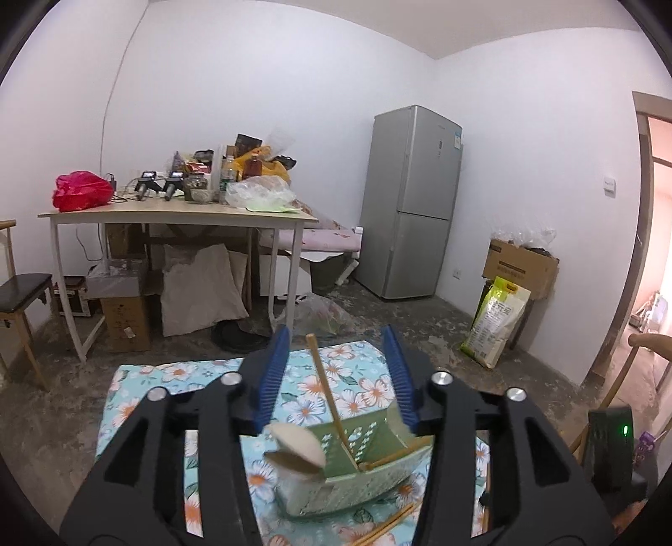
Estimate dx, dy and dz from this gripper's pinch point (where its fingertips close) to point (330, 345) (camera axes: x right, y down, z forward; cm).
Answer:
(-3.9, 40.6, 128.9)

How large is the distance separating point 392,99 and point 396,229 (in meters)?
1.45

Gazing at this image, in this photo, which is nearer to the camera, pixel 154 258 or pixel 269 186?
pixel 269 186

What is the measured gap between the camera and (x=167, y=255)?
1197mm

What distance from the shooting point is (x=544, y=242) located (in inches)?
49.16

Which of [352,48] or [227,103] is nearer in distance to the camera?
[227,103]

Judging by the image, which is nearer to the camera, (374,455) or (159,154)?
(374,455)

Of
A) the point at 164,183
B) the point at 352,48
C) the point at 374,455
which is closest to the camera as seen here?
the point at 374,455

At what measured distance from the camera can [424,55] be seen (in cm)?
215.6

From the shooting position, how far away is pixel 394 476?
0.20 meters

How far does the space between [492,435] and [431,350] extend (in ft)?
5.17

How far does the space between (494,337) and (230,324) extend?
155.9 cm

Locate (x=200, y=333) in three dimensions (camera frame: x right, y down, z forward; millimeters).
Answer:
(-764, 372, 1266)

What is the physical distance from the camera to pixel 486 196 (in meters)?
1.88

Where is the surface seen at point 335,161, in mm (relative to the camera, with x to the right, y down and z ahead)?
(-20, -954, 2189)

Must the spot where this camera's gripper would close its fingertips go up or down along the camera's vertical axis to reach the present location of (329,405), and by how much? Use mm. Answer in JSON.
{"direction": "down", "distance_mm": 87}

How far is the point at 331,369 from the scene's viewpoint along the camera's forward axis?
1.488ft

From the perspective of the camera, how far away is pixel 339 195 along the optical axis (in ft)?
7.56

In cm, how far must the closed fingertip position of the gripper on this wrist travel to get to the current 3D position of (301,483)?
13.4

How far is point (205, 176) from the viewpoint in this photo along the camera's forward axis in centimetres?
115.2

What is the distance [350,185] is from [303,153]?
52.6 cm

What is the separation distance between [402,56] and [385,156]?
1416 mm

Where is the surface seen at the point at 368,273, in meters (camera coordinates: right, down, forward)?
(0.272, 0.053, 2.298)

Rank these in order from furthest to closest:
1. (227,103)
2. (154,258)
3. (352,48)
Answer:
(352,48) → (227,103) → (154,258)

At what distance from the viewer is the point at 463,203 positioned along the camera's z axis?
2114 mm

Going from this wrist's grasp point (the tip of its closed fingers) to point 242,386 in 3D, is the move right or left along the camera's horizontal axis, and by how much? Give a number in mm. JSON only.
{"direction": "left", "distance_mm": 31}

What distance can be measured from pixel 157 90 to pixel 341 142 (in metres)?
1.78
